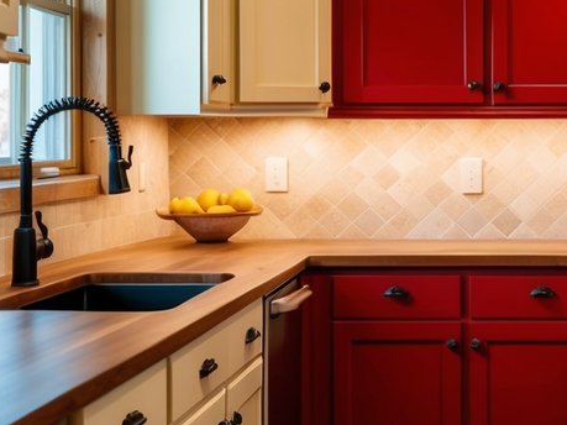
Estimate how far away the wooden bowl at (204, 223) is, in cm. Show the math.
Endpoints: (158, 214), (263, 210)
Real span ≈ 34.7 cm
Apparent span = √((263 - 158)² + (214 - 210)²) = 105 px
Focal length ≈ 1230 px
Depth = focal length · real span / apparent span = 1230 · 34.7 / 105 = 406.5 cm
